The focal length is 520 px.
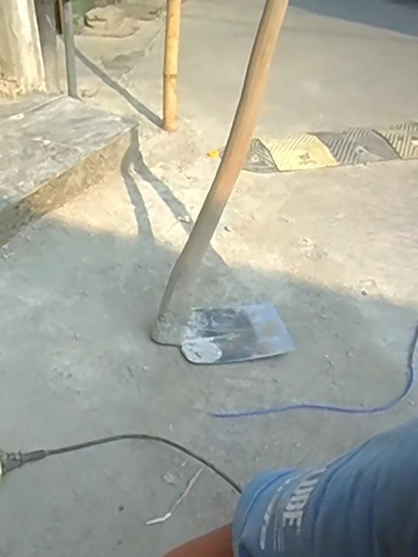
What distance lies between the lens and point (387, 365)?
1.133 m

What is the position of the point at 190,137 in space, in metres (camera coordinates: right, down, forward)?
(-0.079, -0.620, 2.251)

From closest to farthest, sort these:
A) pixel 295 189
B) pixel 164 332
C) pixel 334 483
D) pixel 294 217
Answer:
pixel 334 483, pixel 164 332, pixel 294 217, pixel 295 189

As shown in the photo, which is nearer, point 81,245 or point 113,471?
point 113,471

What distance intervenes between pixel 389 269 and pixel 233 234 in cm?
44.1

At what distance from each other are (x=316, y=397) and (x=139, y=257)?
53.9cm

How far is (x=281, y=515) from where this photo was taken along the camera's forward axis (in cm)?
28.0

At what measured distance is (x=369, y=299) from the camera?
1285mm

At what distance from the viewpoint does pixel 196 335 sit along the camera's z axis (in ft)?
3.617

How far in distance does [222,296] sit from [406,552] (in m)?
1.048

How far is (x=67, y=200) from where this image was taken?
1.478 metres

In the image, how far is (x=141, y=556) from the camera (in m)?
0.768

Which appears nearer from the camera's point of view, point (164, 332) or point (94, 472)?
point (94, 472)

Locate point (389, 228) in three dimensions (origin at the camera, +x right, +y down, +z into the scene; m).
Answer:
(0.549, -0.153, 1.587)

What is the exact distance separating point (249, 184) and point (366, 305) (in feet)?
2.378

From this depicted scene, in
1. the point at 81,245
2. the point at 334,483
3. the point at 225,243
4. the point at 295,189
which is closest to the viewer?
the point at 334,483

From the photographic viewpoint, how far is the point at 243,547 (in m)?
0.300

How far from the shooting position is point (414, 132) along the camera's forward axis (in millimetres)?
2187

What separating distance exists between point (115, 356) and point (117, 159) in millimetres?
852

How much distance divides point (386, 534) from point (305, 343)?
36.22 inches

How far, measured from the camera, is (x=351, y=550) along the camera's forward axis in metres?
0.227

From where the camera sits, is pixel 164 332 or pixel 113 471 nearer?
pixel 113 471

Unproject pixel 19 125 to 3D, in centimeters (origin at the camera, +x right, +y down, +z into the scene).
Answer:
(-64.5, -52.1, 174.1)
